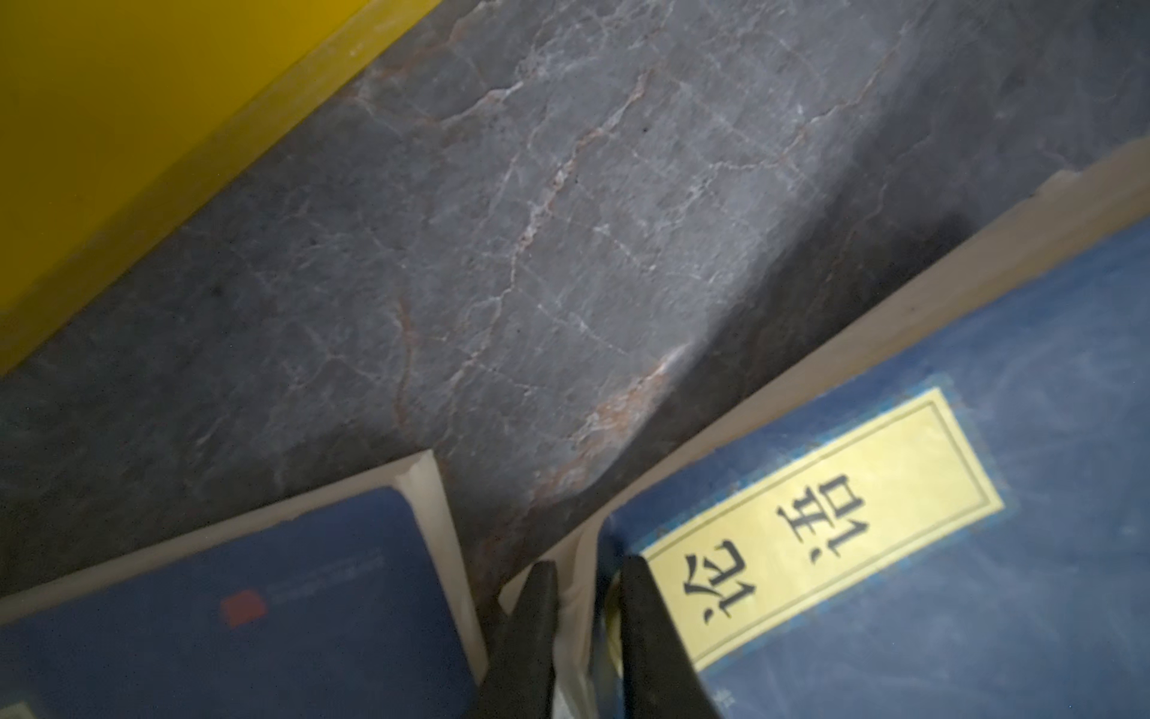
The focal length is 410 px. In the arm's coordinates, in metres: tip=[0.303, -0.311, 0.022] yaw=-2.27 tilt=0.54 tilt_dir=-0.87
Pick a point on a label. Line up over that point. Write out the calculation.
Label: at (896, 485)
Where the gripper would land: (579, 588)
Gap right in the picture ≈ 0.078 m
Gap up in the picture ≈ 0.021 m
Picture right, in the arm's axes = (cos(yaw), sin(yaw)) = (cos(-2.27), sin(-2.27)) = (-0.644, -0.765)
Picture up, in the arm's axes = (-sin(yaw), cos(yaw)) = (0.765, -0.644)
Move = gap right * picture right + gap up * picture up = 0.078 * (-0.644, -0.765) + 0.021 * (0.765, -0.644) = (-0.034, -0.073) m
Goal = tip + move = (0.303, -0.311) + (-0.034, -0.073) = (0.269, -0.384) m
Distance to move = sqrt((-0.034)^2 + (-0.073)^2) = 0.081 m
Lined up before the move (within 0.02 m)? 0.081 >= 0.02, so no
